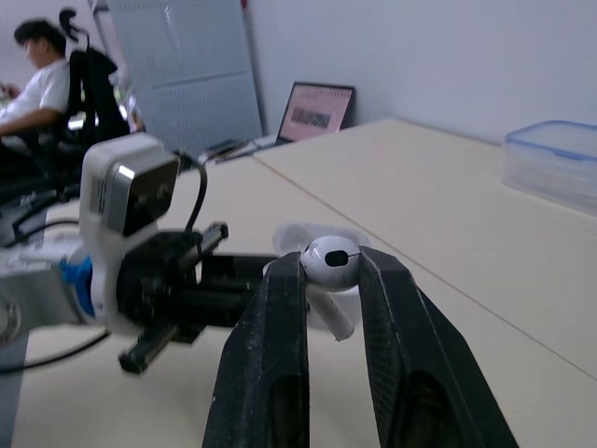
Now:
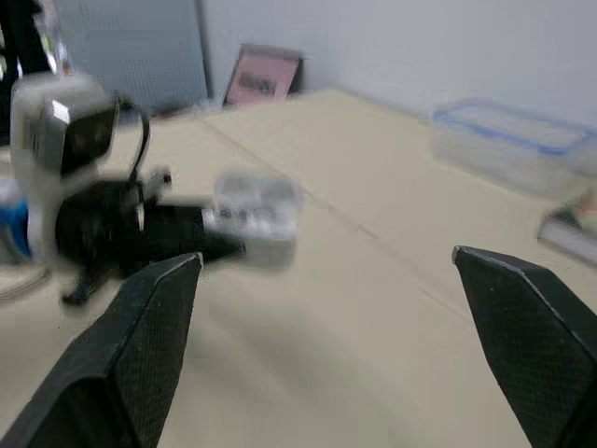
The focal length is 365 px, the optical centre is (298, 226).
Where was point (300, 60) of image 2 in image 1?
[353, 92]
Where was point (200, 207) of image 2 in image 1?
moved
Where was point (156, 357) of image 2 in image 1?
on the gripper
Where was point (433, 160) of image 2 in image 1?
[506, 188]
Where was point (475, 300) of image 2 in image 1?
on the gripper
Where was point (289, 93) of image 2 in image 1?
[343, 125]
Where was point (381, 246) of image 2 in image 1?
[458, 292]
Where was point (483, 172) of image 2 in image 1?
[569, 200]
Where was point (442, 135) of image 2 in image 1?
[516, 161]
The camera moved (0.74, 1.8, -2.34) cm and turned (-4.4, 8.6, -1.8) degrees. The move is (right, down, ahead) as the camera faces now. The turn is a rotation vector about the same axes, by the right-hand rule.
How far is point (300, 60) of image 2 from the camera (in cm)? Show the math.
Same point in image 1: (353, 92)
Lens distortion: small
Corrected for the turn = (353, 92) rotated by (4.4, -8.6, 1.8) degrees = (303, 62)
Disparity in x = 303 - 300 = 3 px, too small to triangulate
Estimated depth ~ 98.5 cm
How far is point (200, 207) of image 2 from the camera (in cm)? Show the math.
Same point in image 1: it moved, so can't triangulate
Estimated depth ~ 22.1 cm
